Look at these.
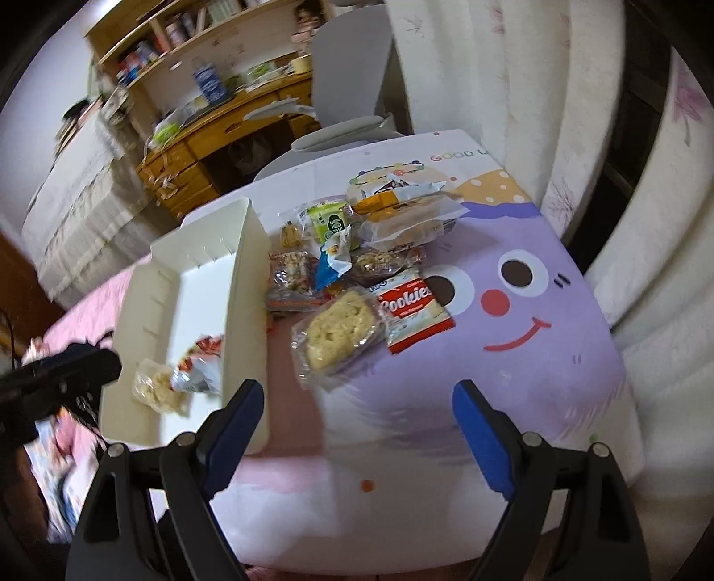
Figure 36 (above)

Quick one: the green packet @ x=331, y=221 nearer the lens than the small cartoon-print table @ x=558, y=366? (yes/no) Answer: No
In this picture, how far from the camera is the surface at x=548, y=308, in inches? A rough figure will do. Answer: Approximately 10 inches
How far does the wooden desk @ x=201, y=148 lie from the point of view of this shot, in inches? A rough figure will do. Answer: Approximately 39 inches
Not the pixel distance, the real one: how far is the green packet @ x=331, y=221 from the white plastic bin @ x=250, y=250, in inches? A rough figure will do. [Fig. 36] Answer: Approximately 4 inches
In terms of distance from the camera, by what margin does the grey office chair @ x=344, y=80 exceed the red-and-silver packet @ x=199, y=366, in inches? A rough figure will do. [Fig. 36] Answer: Approximately 15 inches
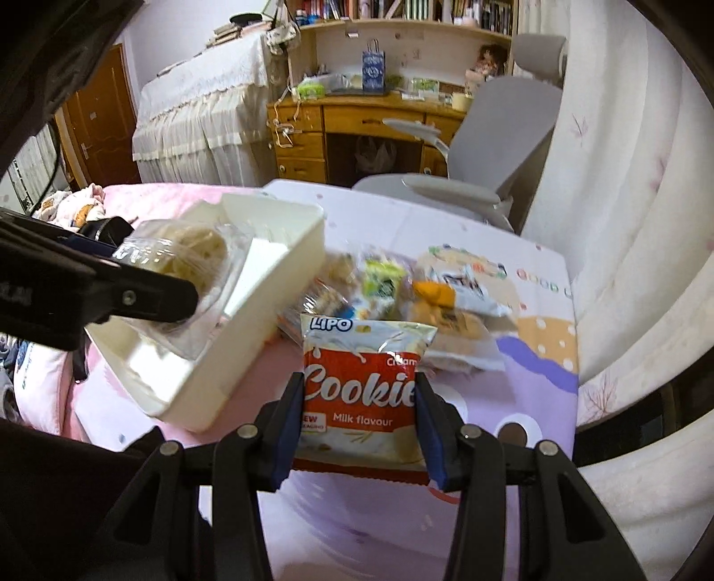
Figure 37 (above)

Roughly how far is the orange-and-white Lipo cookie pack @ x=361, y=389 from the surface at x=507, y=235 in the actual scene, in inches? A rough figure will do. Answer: Approximately 18 inches
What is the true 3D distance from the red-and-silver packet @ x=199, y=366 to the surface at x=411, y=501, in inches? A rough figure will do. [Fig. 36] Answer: Approximately 10 inches
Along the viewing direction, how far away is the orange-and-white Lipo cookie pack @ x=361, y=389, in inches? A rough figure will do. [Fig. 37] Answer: Approximately 4 inches
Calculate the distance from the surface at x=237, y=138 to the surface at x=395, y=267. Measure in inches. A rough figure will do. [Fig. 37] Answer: Approximately 57 inches
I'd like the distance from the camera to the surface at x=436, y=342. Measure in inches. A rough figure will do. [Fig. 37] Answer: Approximately 9 inches
